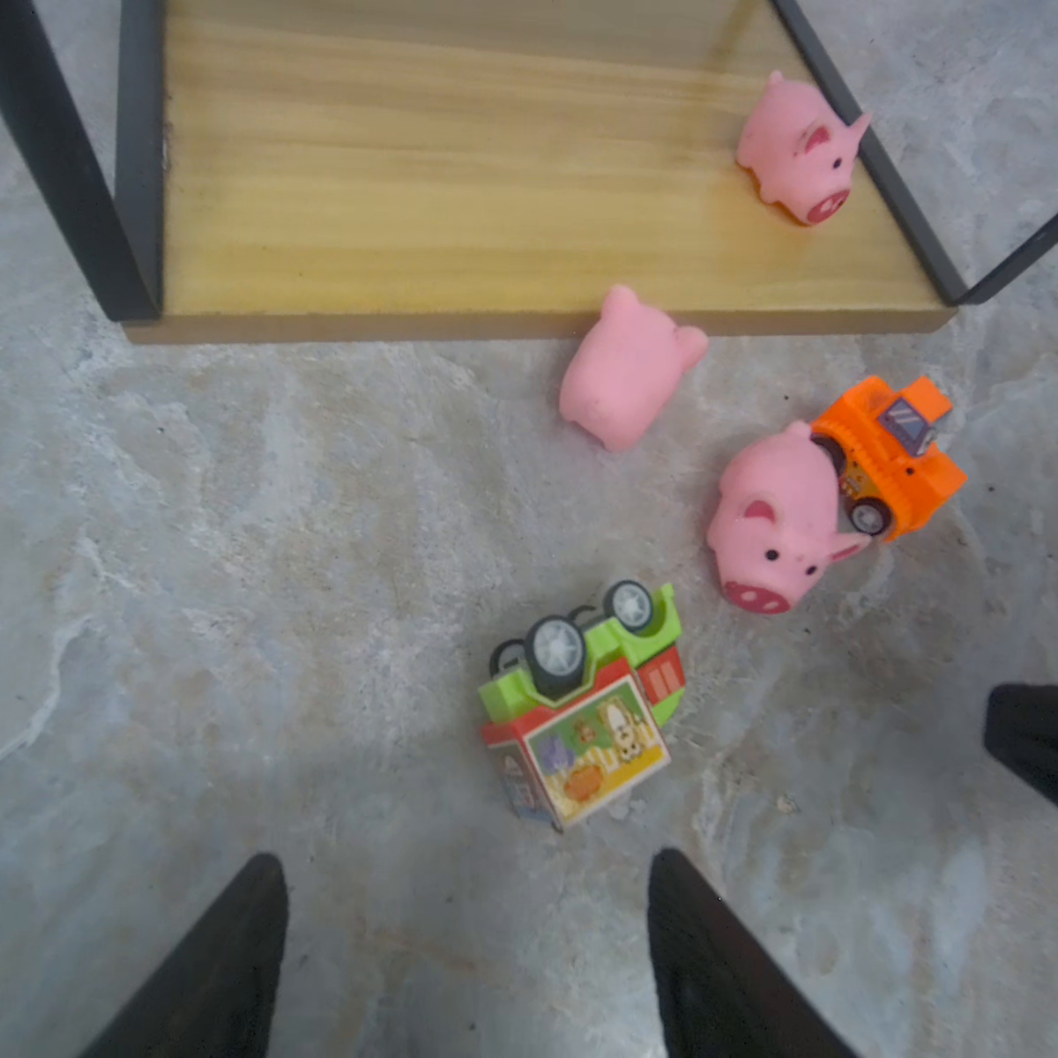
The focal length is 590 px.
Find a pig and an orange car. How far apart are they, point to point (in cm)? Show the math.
Pig: at (772, 538), depth: about 15.4 cm
Orange car: at (896, 472), depth: about 17.8 cm
Gap in the image plane: about 5.3 cm
Depth gap = 17.8 - 15.4 = 2.4 cm
Straight-line distance = sqrt(gap in the image plane^2 + depth gap^2) = sqrt(5.3^2 + 2.4^2) = 5.8 cm
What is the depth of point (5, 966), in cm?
11.4
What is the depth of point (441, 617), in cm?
15.5
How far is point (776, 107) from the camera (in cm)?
21.4
